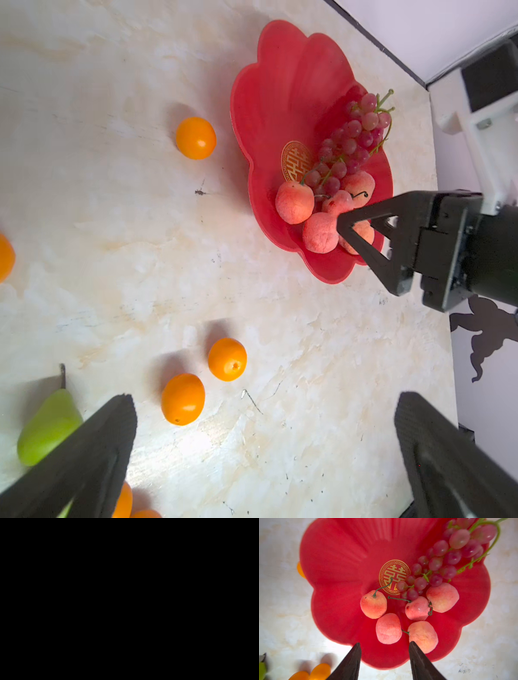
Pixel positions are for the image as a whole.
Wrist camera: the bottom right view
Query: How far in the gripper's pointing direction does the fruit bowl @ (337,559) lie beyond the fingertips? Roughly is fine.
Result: 0.08 m
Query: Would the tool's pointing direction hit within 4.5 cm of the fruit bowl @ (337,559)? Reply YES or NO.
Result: NO
